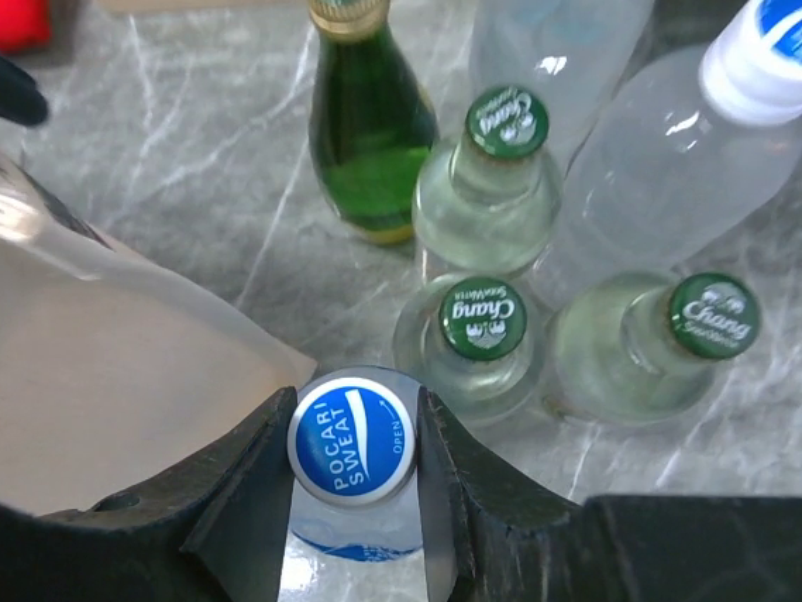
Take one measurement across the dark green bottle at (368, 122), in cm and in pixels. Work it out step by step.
Physical span ~ 5.7 cm
Opposite edges: (310, 122), (436, 122)
Span in pixels = 436 - 310 = 126 px
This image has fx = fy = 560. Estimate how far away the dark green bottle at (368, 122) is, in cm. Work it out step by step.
Distance = focal length * physical span / span in pixels = 560 * 5.7 / 126 = 25.3 cm
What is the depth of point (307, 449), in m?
0.13
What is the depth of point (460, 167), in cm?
20.0
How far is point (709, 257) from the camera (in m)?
0.33
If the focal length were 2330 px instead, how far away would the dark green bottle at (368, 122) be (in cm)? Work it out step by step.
Distance = focal length * physical span / span in pixels = 2330 * 5.7 / 126 = 105.4 cm
